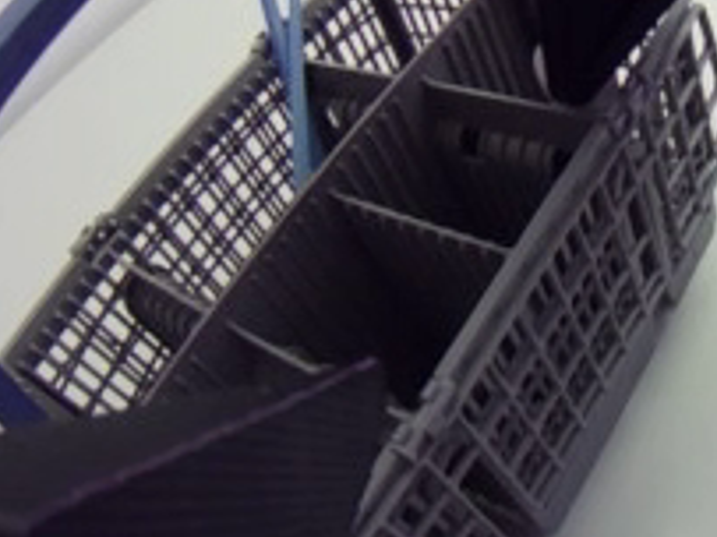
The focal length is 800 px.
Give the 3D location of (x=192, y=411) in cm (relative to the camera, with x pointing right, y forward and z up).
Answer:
(-1.7, 7.9, -1.4)

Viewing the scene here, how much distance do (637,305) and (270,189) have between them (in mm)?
147

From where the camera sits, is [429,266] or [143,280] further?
[143,280]

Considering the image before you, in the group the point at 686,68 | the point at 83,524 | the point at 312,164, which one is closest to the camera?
the point at 83,524

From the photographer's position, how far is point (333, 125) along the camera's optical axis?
0.307m

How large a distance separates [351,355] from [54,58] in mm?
514

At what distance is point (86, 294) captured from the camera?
26.7 cm

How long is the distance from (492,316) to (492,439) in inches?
1.44

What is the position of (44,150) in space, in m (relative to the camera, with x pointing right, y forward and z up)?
(-0.247, 0.584, 0.083)

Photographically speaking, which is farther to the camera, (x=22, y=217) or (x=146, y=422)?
(x=22, y=217)

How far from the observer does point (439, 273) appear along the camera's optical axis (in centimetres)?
23.5

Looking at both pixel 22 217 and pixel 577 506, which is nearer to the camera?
pixel 577 506

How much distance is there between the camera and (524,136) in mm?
240

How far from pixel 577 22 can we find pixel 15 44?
121 millimetres

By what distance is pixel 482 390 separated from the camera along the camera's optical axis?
194mm

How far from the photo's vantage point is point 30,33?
15.2cm

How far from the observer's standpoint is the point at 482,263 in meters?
0.214

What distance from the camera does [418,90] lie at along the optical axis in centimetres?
25.3

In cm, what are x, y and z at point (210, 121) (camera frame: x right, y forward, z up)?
(-5.5, 28.7, 5.2)

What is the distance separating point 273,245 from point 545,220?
80 millimetres

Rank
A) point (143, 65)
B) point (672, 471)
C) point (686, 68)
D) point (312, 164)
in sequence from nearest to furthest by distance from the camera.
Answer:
point (686, 68)
point (672, 471)
point (312, 164)
point (143, 65)

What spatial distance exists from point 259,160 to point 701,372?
0.184 meters

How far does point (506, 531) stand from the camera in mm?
255
